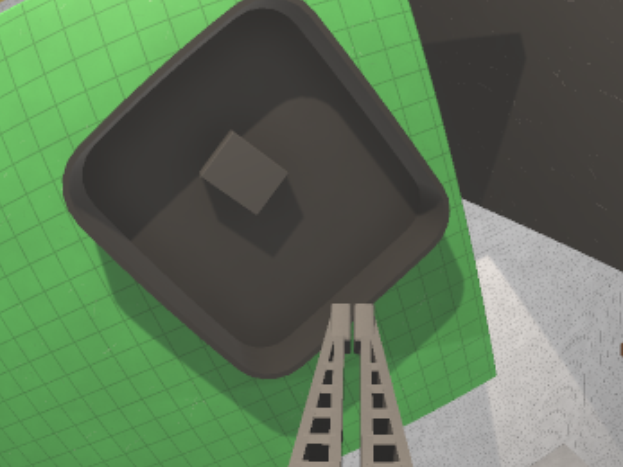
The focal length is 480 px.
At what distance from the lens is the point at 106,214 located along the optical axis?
1.357ft

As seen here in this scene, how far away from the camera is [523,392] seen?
1.676 meters

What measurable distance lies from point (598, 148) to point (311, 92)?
1.628 ft

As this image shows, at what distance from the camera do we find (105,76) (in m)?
0.381

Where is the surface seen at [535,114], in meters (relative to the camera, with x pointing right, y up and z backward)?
(0.395, 0.213, -0.768)

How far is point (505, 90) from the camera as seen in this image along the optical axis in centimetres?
82.7

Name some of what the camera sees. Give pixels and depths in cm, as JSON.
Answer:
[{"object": "box", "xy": [243, 173], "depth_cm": 40.8}, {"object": "bin", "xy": [311, 227], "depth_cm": 46.7}]

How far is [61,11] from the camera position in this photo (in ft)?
1.159

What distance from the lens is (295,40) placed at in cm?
41.0

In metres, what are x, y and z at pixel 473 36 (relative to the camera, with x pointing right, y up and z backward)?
(0.311, 0.386, -0.847)

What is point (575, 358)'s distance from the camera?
1.709 meters

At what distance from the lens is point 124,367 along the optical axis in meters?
0.463
